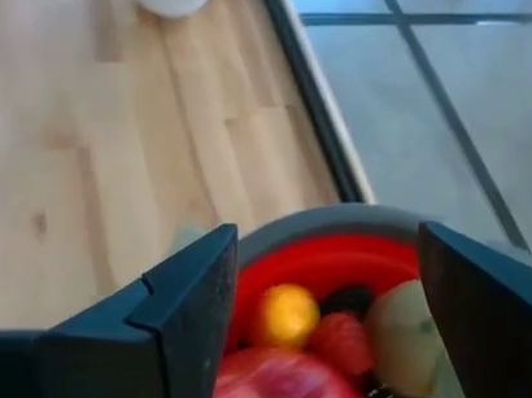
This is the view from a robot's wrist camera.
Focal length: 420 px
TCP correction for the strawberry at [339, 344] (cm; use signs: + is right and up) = (0.7, -7.4)
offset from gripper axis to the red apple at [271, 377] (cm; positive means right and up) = (-2.0, -6.1)
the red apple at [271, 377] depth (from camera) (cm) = 14.5
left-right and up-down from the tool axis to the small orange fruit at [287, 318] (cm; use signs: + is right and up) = (-1.5, -6.2)
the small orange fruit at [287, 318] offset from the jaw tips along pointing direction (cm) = 4.6
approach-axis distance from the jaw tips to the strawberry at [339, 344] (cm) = 4.5
